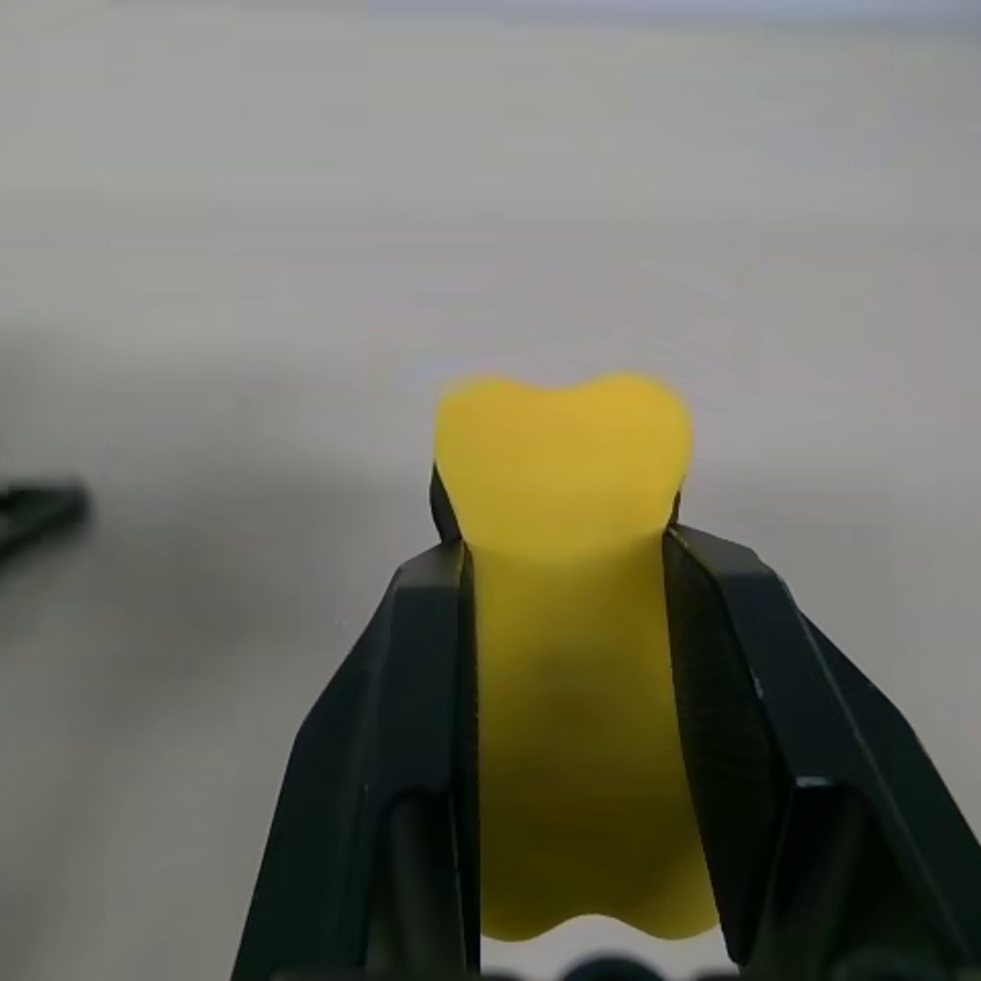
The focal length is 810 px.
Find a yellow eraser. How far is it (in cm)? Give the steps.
Location: (567, 614)
Endpoints: (561, 389), (587, 914)
Size in the image = sqrt((587 - 561)^2 + (914 - 389)^2) = 526 px
Actual size: about 6.0 cm
Distance = focal length * actual size / size in the image = 810 * 6.0 / 526 = 9.2 cm
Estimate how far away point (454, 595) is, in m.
0.076
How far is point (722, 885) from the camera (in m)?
0.073
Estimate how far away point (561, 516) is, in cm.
9.6
